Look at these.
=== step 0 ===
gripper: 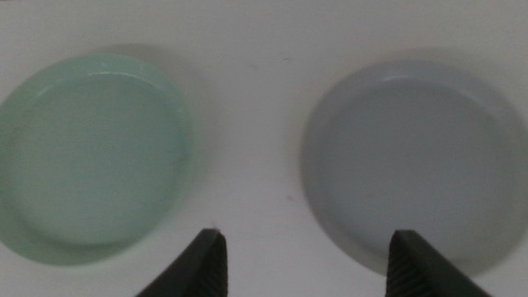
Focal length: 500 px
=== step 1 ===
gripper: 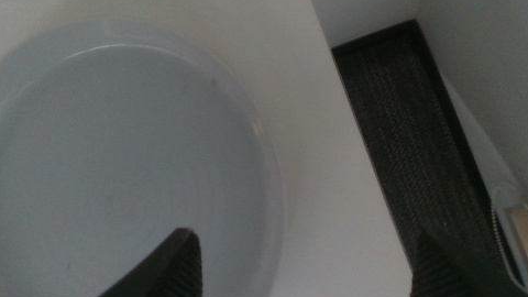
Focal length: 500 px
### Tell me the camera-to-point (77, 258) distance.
27.6 centimeters

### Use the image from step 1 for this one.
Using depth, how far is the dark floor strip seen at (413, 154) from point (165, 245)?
81.6 centimeters

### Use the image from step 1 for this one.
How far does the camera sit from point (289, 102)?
25.4 centimeters

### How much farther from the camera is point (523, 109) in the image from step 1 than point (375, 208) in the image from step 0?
10.6 centimeters

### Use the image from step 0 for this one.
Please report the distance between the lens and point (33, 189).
43.6 centimeters

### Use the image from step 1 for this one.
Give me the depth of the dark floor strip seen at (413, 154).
87.0 centimeters

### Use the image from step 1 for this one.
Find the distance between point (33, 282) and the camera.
27.9 centimeters

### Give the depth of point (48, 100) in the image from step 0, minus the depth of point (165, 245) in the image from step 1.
35.5 centimeters

